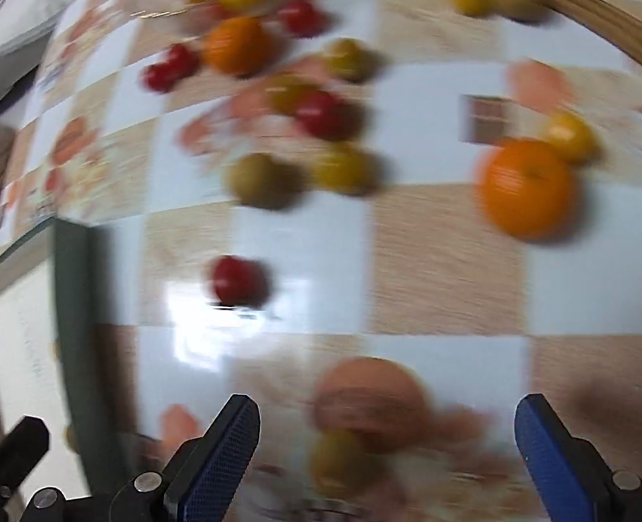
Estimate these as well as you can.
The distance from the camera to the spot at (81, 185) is 9.8 inches.
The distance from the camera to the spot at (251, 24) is 7.2 inches.
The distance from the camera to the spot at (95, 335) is 8.6 inches.
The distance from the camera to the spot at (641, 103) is 5.2 inches.
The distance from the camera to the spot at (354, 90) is 7.2 inches.
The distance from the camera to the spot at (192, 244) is 7.9 inches.
